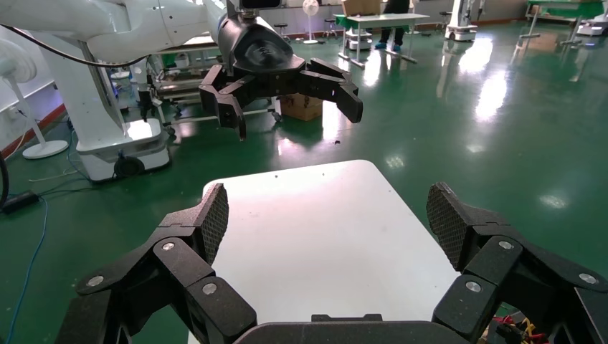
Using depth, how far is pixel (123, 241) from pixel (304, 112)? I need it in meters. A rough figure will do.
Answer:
1.92 m.
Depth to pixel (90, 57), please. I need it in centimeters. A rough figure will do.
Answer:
186 cm.
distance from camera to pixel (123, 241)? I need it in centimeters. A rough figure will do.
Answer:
177 cm.
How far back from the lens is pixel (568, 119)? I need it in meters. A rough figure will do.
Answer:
3.03 m.
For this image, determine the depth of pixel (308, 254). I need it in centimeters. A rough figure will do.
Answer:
75 cm.
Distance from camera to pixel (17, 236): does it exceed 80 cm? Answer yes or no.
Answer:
Yes.
